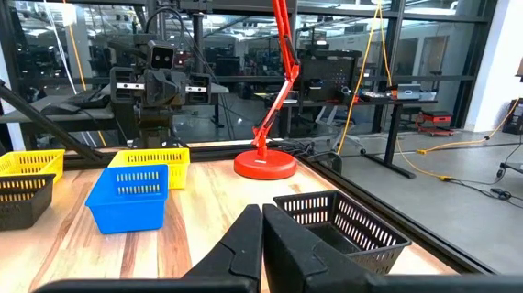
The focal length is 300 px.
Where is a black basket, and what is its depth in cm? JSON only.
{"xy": [328, 213], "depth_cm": 47.9}
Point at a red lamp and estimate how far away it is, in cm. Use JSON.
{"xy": [262, 164], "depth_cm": 68.1}
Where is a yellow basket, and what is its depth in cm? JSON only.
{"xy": [175, 157], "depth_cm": 66.9}
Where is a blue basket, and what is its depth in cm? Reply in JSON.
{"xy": [132, 215], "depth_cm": 44.0}
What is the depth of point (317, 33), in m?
3.62
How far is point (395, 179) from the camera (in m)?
2.95
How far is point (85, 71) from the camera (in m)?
3.31
